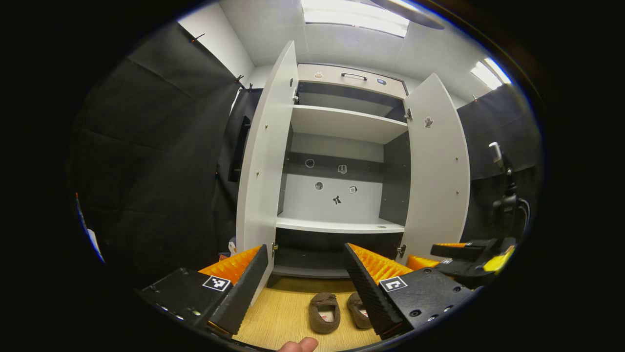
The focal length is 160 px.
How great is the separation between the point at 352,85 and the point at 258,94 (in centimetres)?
109.5

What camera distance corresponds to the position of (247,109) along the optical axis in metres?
1.223

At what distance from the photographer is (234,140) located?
1128mm

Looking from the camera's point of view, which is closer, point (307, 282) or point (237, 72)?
point (307, 282)

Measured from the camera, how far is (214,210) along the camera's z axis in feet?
3.393

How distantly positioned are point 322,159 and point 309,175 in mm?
110

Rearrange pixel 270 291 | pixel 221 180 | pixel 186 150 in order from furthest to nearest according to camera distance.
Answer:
pixel 221 180, pixel 186 150, pixel 270 291

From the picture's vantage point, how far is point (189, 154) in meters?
0.767

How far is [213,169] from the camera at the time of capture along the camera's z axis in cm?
100.7

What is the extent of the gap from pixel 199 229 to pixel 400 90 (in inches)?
60.56

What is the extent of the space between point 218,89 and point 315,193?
116.5 cm

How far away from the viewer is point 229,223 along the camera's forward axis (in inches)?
43.15

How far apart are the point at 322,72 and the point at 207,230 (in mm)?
1349

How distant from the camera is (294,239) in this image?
28.38 inches

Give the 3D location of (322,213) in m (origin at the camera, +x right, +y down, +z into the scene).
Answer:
(0.057, 0.200, 0.746)

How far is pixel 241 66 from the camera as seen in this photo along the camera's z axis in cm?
158.6

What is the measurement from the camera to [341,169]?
0.783 metres

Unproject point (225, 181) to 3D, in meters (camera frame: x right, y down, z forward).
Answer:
(-0.673, 0.037, 1.100)

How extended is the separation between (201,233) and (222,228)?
239mm

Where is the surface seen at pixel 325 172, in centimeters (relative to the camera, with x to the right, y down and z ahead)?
(7.1, -2.9, 78.3)

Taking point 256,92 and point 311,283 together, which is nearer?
point 311,283

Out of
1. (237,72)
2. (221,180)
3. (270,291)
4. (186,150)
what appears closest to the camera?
(270,291)

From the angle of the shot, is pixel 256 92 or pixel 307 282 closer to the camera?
pixel 307 282
